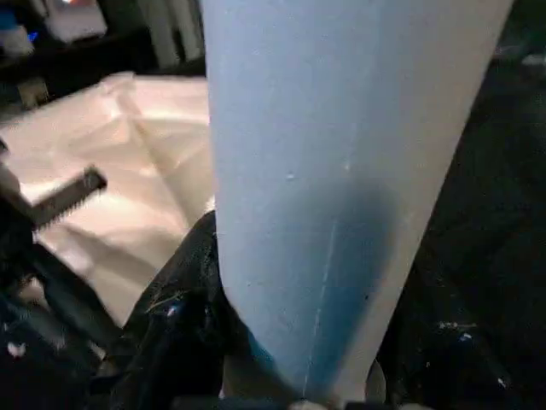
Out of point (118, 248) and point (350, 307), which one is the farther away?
point (118, 248)
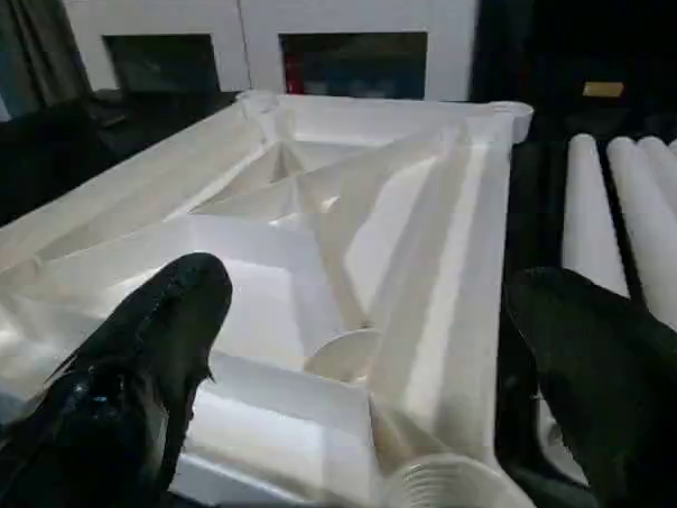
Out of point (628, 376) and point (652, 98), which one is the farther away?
point (652, 98)
